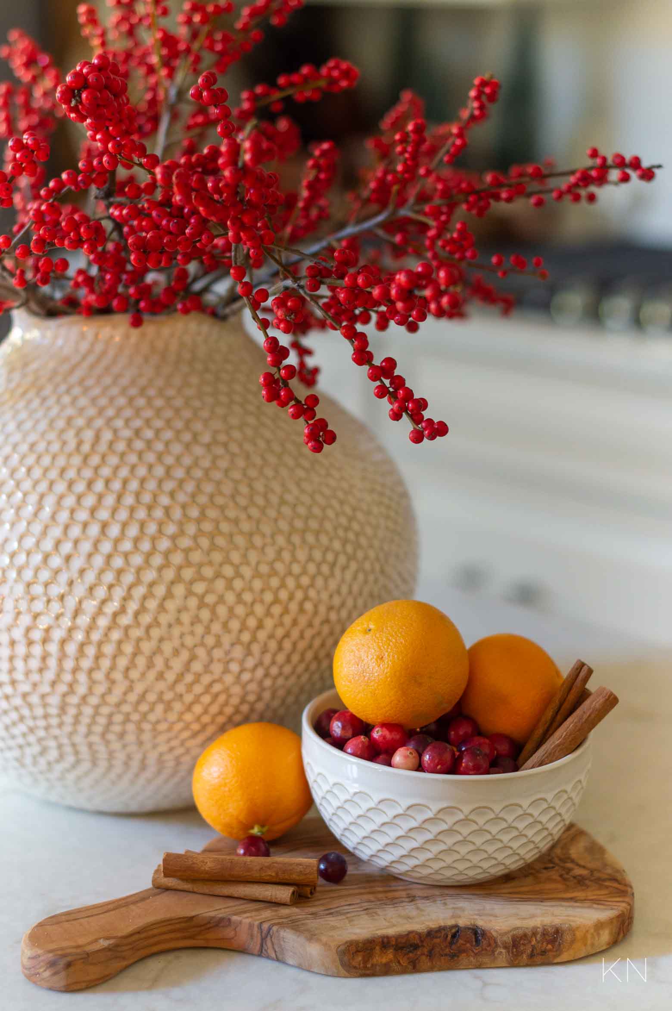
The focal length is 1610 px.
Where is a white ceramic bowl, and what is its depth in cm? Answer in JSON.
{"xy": [440, 810], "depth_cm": 80.1}
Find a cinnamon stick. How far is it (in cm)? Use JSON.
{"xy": [241, 868], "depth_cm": 83.6}
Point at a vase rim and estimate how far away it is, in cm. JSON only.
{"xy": [112, 317], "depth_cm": 94.4}
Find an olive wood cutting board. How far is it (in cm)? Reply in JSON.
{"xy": [355, 919], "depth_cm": 81.1}
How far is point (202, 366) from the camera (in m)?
0.94
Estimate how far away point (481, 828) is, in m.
0.81
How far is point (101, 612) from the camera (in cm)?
86.0
